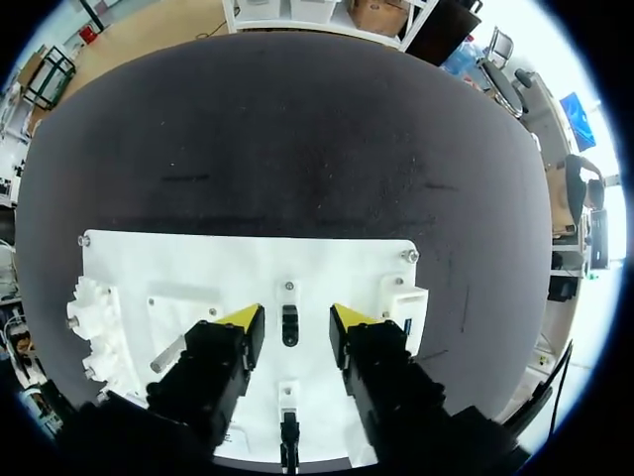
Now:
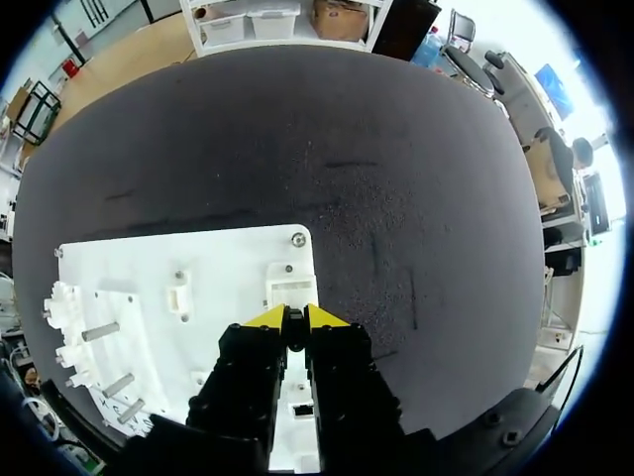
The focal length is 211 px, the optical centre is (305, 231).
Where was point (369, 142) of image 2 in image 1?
[454, 168]
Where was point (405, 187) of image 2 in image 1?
[473, 214]
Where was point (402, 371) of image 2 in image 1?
[445, 368]
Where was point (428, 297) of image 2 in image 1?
[474, 307]
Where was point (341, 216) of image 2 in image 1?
[433, 235]
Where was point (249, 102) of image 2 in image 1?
[353, 98]
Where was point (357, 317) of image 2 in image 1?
[430, 323]
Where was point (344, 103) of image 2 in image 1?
[435, 124]
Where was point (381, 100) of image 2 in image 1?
[460, 127]
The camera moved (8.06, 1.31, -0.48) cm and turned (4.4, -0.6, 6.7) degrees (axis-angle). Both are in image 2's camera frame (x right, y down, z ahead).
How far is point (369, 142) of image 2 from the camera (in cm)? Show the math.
In image 1: (454, 168)
Lens distortion: too large to triangulate
Depth ~ 16.5 cm
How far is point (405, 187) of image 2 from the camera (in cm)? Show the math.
In image 1: (473, 214)
Lens distortion: too large to triangulate
Depth ~ 16.3 cm
